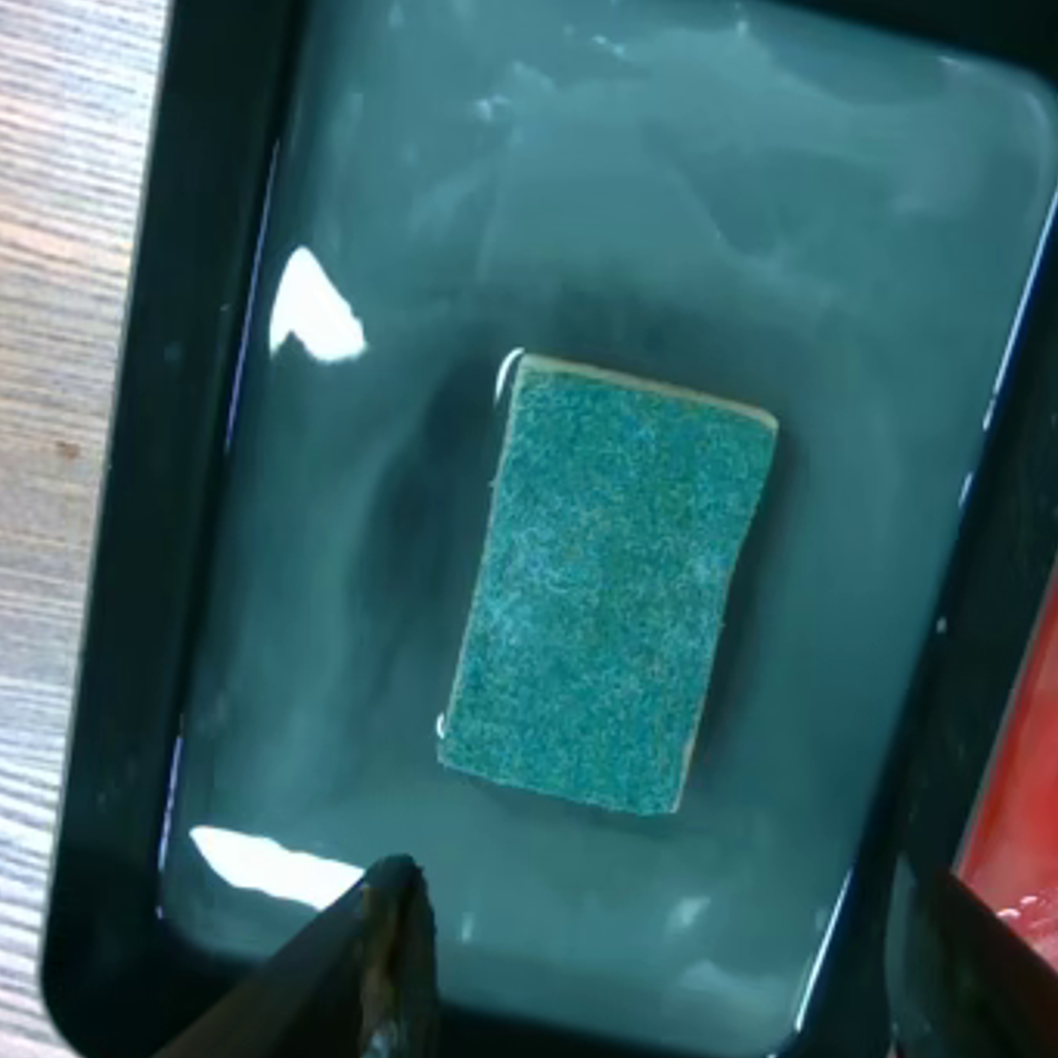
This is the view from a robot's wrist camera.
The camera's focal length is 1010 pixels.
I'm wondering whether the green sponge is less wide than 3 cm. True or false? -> false
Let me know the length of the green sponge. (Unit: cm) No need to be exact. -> 9 cm
